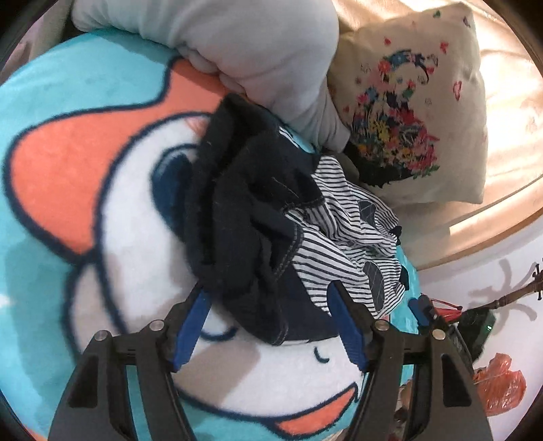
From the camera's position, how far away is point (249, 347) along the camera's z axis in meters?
0.125

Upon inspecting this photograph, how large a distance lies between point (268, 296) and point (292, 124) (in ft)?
0.748

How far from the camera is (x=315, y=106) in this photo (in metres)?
0.226

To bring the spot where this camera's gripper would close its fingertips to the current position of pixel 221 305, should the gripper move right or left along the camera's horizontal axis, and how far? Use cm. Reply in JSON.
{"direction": "left", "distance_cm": 3.1}

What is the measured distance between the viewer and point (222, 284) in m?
0.108

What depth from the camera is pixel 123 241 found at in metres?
0.094

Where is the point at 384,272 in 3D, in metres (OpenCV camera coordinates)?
(0.206, 0.079, 0.330)

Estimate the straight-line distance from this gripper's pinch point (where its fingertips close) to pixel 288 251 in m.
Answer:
0.024

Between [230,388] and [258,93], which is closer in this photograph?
[230,388]

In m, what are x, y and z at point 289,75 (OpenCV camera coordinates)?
(0.020, -0.159, 0.175)

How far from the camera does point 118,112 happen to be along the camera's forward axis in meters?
0.107

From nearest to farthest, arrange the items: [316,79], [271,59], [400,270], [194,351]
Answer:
[194,351]
[271,59]
[316,79]
[400,270]

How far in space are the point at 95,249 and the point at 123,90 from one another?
0.434 feet

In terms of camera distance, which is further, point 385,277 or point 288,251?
point 385,277

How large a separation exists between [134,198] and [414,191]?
0.389m

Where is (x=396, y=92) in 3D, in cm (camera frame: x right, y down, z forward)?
(15.0, -16.0, 17.3)

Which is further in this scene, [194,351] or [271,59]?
[271,59]

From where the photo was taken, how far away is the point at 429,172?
239 mm

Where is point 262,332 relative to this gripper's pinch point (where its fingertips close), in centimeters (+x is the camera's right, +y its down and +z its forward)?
(-0.5, 3.1, -1.1)

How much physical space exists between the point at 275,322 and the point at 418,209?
1.600 ft

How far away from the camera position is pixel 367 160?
0.920ft

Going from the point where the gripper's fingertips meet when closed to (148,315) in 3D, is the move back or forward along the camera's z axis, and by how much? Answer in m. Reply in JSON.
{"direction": "back", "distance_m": 0.040}

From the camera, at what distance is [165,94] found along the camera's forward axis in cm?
14.4

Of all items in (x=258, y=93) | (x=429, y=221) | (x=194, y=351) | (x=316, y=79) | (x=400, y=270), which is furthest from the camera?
(x=429, y=221)

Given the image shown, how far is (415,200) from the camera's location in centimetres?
33.1

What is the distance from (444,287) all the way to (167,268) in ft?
4.772

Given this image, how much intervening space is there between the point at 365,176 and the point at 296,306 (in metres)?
0.263
